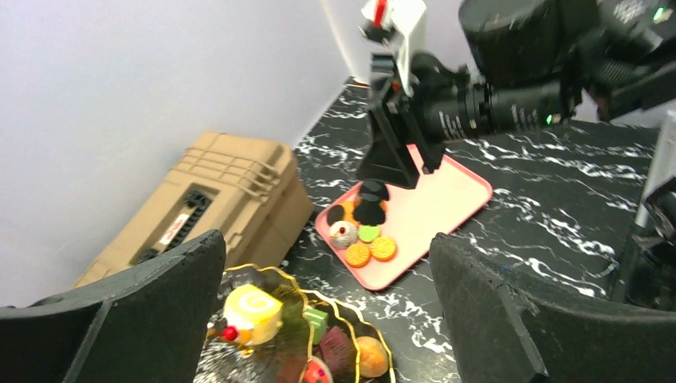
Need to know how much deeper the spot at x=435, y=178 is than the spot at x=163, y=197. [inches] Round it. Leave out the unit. 4
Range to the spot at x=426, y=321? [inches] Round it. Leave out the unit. 22
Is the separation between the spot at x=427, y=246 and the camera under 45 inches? Yep
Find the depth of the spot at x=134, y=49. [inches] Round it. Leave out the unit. 24
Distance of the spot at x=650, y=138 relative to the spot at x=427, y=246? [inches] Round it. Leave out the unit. 17
